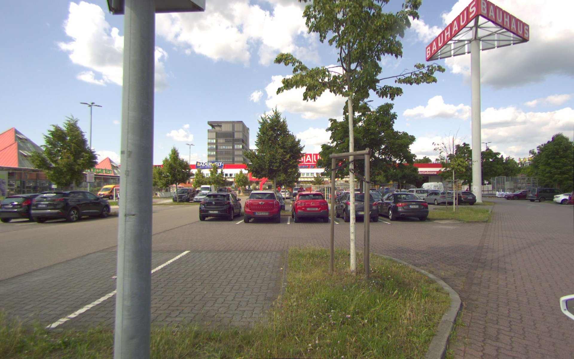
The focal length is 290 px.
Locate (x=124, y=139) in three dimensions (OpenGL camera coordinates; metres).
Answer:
(-1.12, 0.27, -2.01)

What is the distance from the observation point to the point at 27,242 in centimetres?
841

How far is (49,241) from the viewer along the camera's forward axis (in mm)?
8520

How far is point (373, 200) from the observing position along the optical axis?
14.6 meters

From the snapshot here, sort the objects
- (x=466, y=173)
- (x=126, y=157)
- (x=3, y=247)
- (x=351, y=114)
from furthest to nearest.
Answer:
(x=466, y=173), (x=3, y=247), (x=351, y=114), (x=126, y=157)

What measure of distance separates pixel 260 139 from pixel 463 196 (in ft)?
80.3

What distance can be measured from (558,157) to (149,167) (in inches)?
2410

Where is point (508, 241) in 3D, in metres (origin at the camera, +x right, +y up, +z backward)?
(6.33, -1.67, -8.49)

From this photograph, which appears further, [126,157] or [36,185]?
[36,185]

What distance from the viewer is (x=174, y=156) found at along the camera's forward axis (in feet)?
120

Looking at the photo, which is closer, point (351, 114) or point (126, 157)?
point (126, 157)

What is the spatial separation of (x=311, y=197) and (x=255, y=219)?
11.3 ft

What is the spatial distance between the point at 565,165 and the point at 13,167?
266 ft

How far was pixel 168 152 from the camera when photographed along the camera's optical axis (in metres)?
37.6

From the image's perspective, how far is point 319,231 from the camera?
10.8 metres

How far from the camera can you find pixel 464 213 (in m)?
15.6

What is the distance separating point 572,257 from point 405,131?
1494cm

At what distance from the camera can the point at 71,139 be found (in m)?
18.6

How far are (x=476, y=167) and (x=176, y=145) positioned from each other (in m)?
36.5

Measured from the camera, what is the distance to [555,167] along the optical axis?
45.8 meters

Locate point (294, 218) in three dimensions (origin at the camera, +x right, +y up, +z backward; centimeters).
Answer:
(25, -174, -1443)

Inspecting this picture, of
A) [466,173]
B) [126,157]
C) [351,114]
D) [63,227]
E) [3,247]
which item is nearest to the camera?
[126,157]

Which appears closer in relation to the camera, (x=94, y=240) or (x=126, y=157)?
(x=126, y=157)
